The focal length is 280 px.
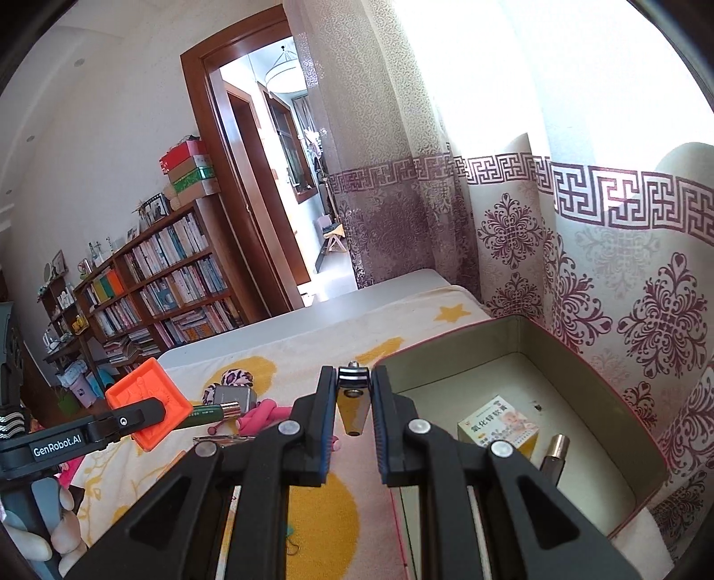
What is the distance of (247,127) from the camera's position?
191.4 centimetres

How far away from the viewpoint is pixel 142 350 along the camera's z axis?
5.176ft

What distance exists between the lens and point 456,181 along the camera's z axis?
45.1 cm

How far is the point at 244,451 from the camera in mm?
74

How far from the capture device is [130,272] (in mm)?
1342

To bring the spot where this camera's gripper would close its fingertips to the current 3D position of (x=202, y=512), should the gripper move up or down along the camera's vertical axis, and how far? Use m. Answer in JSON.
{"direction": "down", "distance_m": 0.017}

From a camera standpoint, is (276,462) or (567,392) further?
(567,392)

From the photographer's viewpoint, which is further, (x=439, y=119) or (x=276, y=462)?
(x=439, y=119)

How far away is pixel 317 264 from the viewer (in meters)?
3.166

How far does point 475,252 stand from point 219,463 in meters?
0.553

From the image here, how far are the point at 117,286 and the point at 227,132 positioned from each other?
1269mm

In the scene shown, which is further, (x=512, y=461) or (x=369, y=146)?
(x=369, y=146)

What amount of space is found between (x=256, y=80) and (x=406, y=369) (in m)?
3.241

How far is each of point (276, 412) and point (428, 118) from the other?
541 mm

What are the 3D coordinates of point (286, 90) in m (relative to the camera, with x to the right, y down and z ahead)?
(-0.637, -2.061, 1.975)

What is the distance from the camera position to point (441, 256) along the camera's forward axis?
1.749 feet

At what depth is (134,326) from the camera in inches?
58.07

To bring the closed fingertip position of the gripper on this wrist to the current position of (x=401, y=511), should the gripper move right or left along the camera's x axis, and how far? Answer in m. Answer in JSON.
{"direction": "right", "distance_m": 0.035}

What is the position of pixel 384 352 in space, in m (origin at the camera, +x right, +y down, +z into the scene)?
(0.045, 0.066, 0.379)

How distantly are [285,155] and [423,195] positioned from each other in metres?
2.893

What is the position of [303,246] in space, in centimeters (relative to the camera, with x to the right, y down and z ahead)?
(-51.9, -61.0, 280.4)

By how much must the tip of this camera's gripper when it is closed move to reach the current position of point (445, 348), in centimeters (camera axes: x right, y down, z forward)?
(9.3, 0.8, 13.7)

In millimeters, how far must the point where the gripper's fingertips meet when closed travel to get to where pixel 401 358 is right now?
146

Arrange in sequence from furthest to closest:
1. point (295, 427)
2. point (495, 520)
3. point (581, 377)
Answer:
point (581, 377) → point (295, 427) → point (495, 520)

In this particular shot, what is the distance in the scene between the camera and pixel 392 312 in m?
0.470

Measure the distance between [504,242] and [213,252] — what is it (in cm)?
125.7

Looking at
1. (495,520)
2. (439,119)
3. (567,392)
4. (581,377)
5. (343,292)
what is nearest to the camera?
(495,520)
